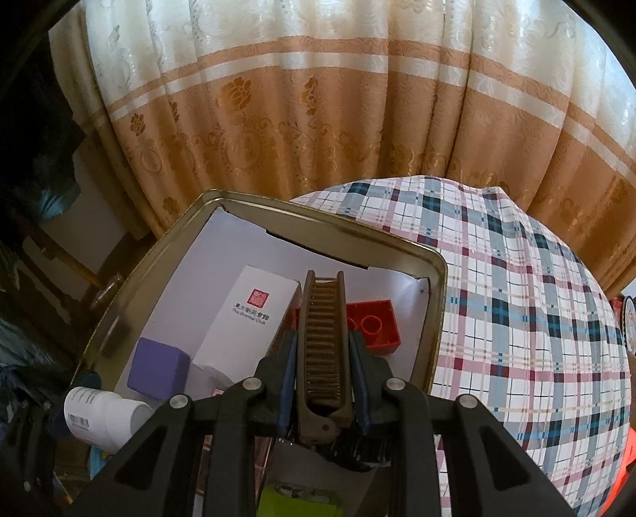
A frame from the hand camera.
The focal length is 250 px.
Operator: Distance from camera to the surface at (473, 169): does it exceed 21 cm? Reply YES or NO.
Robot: YES
